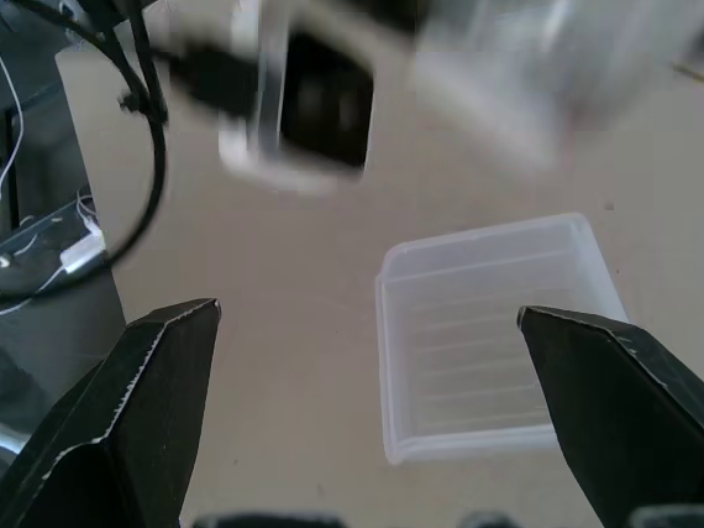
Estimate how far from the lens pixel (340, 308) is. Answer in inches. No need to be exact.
11
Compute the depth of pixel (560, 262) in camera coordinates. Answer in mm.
257
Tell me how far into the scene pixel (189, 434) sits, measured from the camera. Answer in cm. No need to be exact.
8
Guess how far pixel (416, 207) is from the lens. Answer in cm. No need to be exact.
32
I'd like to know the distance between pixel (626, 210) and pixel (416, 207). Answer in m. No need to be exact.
0.12
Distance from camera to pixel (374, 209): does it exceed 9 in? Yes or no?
Yes.
